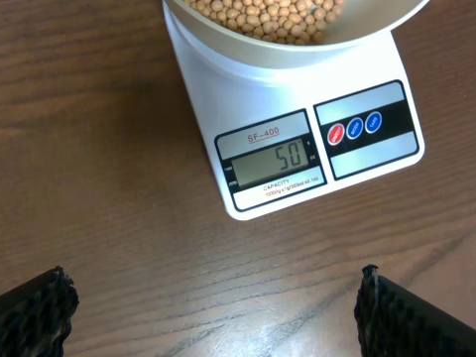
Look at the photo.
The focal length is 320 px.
### In which lateral direction, left or right, does the white scale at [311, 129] sit relative to the gripper?
Right.

### how far r the fingers from the display
14.3 centimetres.

### Along the gripper's pointing direction, would the white scale lie beyond a 6 centimetres advance?
Yes.

